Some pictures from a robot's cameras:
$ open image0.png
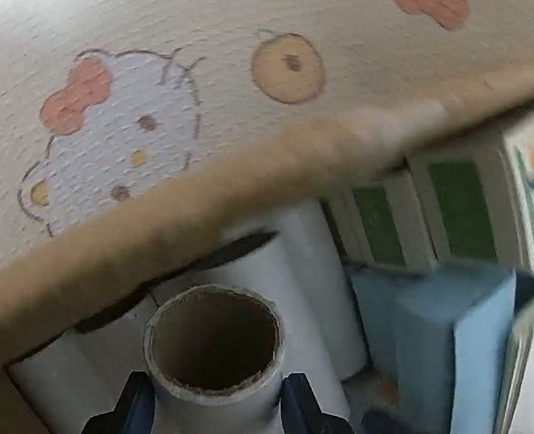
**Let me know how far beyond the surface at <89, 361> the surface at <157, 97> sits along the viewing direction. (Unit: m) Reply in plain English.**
0.062 m farther.

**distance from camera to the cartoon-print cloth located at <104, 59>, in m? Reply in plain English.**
Around 0.204 m.

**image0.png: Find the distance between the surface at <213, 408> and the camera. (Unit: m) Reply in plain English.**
Roughly 0.093 m from the viewpoint.

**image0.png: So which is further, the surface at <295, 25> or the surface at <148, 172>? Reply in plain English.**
Probably the surface at <295, 25>.

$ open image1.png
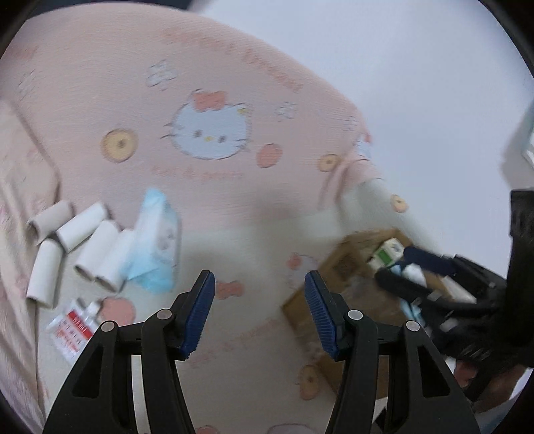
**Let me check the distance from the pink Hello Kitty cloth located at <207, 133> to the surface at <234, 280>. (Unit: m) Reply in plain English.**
Looks like 0.298 m.

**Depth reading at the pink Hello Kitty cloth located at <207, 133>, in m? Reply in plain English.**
It's about 0.388 m away.

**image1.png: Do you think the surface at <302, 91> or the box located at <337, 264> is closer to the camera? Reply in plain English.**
Looks like the box located at <337, 264>.

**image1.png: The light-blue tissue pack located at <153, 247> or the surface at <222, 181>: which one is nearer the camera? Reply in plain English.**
The light-blue tissue pack located at <153, 247>, I think.

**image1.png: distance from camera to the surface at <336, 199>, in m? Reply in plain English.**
Roughly 0.611 m.

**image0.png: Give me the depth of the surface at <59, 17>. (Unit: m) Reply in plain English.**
0.191 m from the camera.

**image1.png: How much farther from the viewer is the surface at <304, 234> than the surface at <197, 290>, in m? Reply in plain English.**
The surface at <304, 234> sits 0.470 m further back.

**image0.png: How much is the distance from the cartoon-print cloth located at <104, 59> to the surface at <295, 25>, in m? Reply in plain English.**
~0.131 m

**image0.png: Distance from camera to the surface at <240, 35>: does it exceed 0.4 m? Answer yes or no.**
no

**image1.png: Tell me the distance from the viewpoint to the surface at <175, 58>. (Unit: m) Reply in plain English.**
Roughly 0.251 m.

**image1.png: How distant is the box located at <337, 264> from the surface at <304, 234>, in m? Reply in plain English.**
Around 0.315 m, point to point.

